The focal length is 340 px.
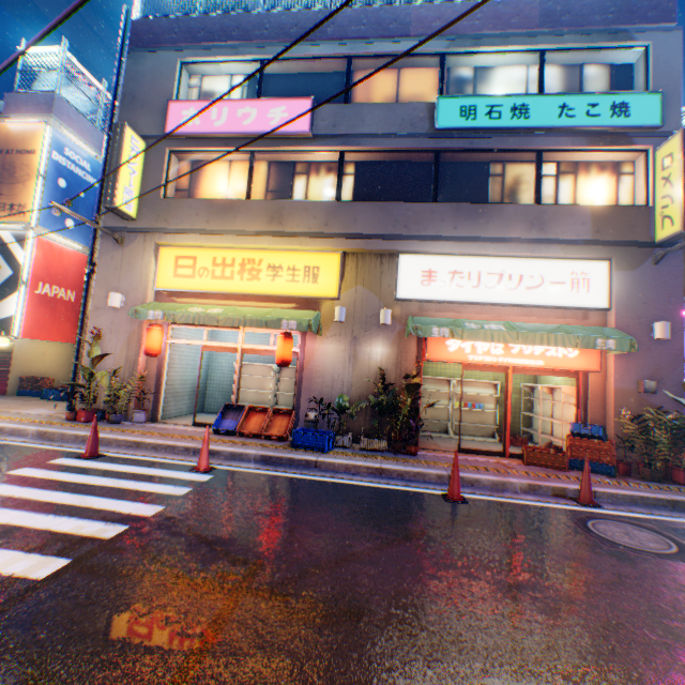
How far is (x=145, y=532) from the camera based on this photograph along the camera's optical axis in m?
4.14

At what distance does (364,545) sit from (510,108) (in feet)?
36.8

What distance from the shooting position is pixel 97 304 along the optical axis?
34.1 feet

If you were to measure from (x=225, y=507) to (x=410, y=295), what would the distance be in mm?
6799

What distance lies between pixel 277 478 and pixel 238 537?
2338mm

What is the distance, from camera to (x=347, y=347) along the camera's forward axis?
968 centimetres

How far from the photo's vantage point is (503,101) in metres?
9.48

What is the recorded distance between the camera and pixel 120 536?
13.1 ft

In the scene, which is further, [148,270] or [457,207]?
[148,270]

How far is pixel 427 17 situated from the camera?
1002 centimetres

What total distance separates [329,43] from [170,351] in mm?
10605

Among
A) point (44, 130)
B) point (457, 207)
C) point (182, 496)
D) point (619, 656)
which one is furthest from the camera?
point (44, 130)

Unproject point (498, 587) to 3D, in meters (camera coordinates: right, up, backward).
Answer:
(1.63, -2.56, -3.58)

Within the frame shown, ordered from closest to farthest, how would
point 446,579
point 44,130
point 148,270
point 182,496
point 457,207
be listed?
1. point 446,579
2. point 182,496
3. point 457,207
4. point 148,270
5. point 44,130

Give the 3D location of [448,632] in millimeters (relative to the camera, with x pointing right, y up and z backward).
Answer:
(898, -2440, -2887)

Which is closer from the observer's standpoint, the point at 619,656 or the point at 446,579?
the point at 619,656

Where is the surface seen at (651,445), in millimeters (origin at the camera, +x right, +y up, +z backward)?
(7128, -2384, -7906)

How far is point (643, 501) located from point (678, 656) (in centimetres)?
482

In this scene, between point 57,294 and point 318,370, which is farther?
point 57,294

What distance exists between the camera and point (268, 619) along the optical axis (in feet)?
9.43

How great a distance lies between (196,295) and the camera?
10.6m

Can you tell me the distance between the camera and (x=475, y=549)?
14.3ft

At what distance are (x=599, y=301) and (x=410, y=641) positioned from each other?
30.6 feet
